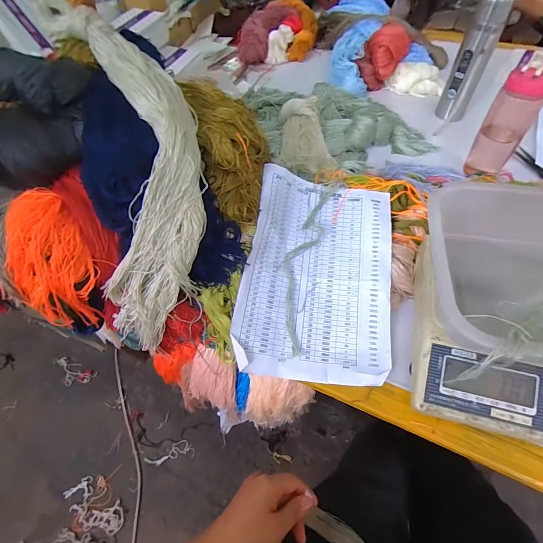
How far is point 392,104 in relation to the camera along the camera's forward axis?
2.572 feet

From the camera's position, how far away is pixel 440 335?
36.2cm

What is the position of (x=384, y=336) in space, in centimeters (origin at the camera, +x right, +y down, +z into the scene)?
(14.8, 8.4, 41.6)

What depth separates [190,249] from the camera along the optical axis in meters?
0.369

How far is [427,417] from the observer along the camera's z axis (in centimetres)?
36.7

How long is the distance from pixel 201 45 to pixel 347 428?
1.174 m

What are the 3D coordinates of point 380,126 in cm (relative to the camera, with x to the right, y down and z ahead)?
(22.4, -29.7, 65.8)

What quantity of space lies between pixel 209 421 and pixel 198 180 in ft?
2.678

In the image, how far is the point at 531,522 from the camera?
2.698 feet

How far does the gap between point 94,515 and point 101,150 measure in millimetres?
948

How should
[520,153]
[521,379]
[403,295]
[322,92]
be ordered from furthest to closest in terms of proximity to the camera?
[322,92]
[520,153]
[403,295]
[521,379]

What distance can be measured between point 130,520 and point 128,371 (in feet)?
1.295

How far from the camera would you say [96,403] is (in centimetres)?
98.2

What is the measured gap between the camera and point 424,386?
1.163ft

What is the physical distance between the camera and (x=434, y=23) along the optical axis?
6.196 ft

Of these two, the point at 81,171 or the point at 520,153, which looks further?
the point at 520,153

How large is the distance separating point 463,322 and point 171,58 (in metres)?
0.787

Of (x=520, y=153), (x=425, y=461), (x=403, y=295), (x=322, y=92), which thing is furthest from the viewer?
(x=322, y=92)

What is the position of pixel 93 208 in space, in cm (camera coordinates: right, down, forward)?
(-20.6, -7.3, 37.4)

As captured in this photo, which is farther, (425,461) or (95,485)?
(95,485)

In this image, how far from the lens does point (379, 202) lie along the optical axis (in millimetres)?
486

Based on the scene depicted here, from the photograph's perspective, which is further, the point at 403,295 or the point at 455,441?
the point at 403,295

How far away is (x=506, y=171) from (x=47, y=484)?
1378 mm
